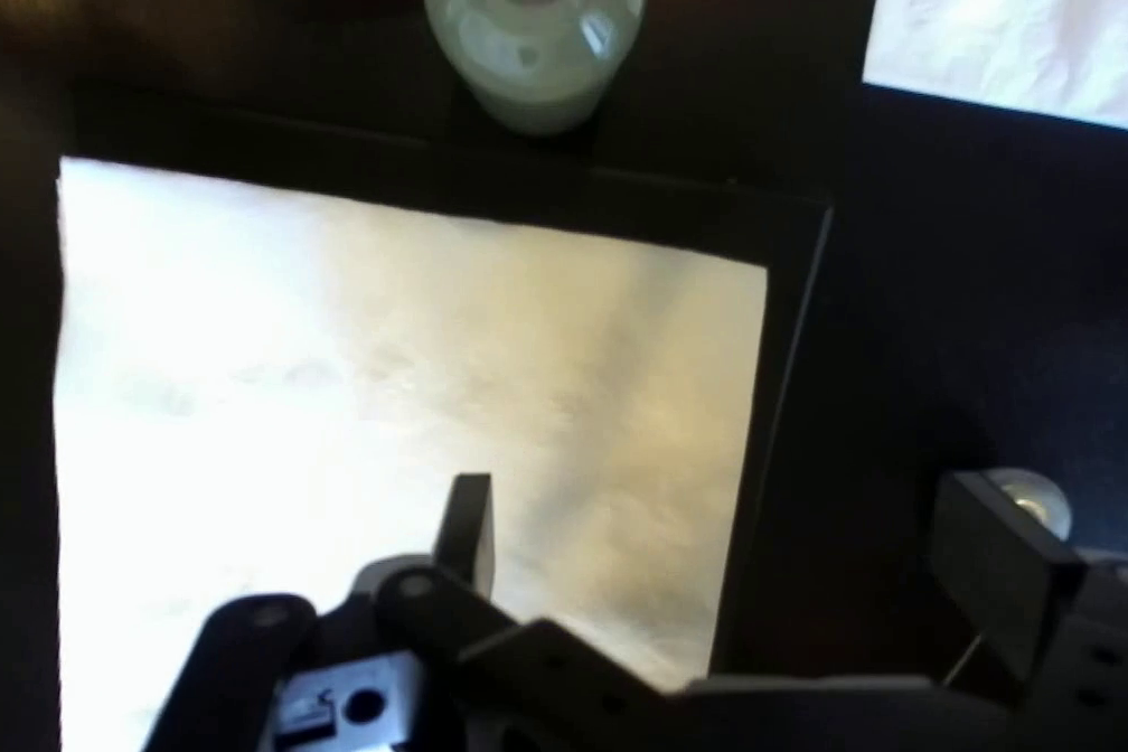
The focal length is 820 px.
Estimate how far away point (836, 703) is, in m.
0.094
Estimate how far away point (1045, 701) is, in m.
0.085
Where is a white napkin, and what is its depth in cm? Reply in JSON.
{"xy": [331, 350], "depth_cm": 19.8}
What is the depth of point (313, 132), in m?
0.237
